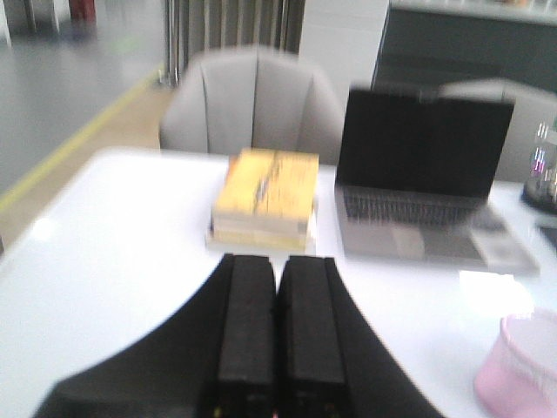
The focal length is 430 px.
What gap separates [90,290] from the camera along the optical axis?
1.814ft

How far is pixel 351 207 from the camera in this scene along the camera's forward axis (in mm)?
770

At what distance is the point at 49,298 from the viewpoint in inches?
21.13

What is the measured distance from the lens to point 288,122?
3.750 feet

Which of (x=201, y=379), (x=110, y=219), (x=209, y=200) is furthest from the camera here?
(x=209, y=200)

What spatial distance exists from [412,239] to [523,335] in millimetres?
271

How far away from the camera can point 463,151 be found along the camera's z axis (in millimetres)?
803

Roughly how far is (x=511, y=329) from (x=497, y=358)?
3.3cm

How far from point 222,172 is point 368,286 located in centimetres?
38.4

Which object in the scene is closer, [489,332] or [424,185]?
[489,332]

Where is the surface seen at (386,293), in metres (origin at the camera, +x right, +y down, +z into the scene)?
(0.151, 0.145, 0.601)

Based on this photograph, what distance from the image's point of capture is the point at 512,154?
1084mm

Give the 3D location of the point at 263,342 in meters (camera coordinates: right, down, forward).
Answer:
(-0.003, 0.029, 0.080)

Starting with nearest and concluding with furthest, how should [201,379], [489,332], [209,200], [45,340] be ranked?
[201,379] → [45,340] → [489,332] → [209,200]

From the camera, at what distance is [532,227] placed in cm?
78.8

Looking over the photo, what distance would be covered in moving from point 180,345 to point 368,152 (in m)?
0.758

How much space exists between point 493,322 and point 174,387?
61.1cm

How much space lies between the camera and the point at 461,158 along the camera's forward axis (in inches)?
31.85

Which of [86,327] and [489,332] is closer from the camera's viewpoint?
[86,327]

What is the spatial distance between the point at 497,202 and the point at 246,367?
90.4 centimetres

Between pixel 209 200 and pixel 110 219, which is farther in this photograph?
pixel 209 200

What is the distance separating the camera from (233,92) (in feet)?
3.668

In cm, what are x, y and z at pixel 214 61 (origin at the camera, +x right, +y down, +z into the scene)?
(-16.9, -33.4, 111.6)
